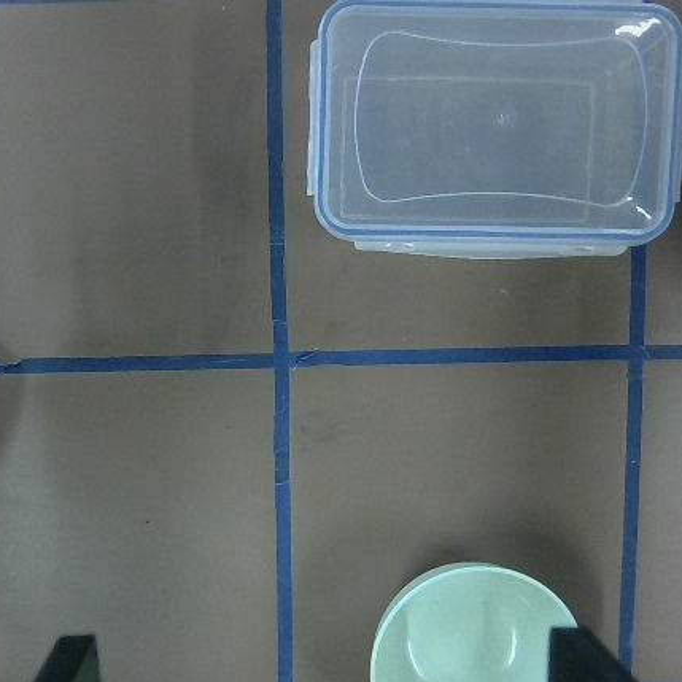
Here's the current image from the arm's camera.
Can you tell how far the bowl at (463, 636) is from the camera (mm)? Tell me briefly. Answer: Looks like 504 mm.
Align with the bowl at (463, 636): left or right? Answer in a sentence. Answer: I'm going with right.
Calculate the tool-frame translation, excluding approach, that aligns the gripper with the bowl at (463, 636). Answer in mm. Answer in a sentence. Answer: Move 123 mm right and 153 mm down.
